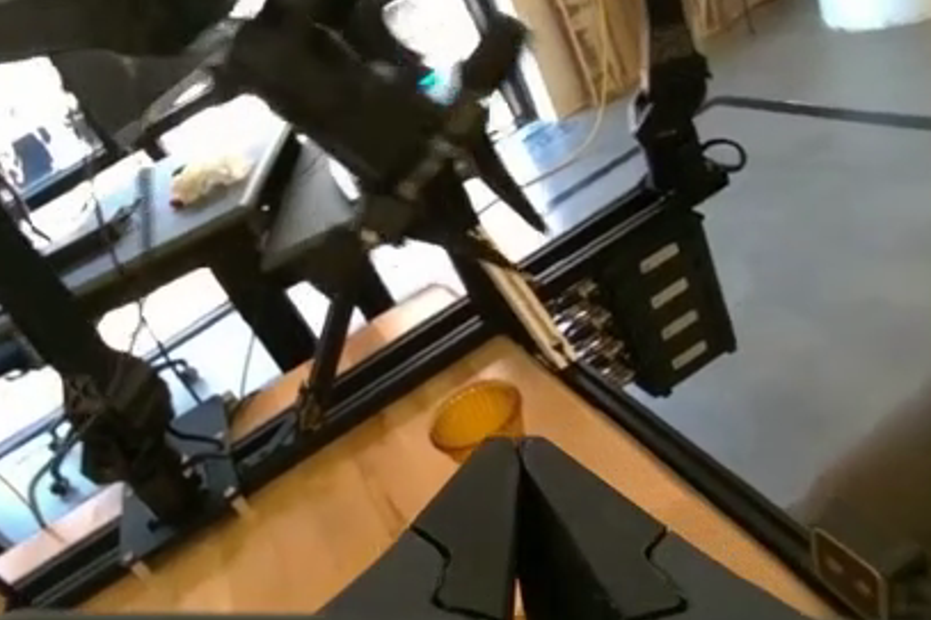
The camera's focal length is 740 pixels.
The approach depth from the fingertips to the orange-rimmed pale cup is about 14.6 inches.
